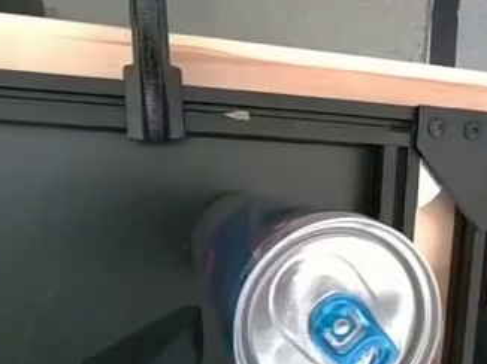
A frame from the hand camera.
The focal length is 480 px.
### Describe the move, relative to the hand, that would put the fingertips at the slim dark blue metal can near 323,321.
Left by 4 millimeters / up by 2 millimeters / back by 1 millimeter.

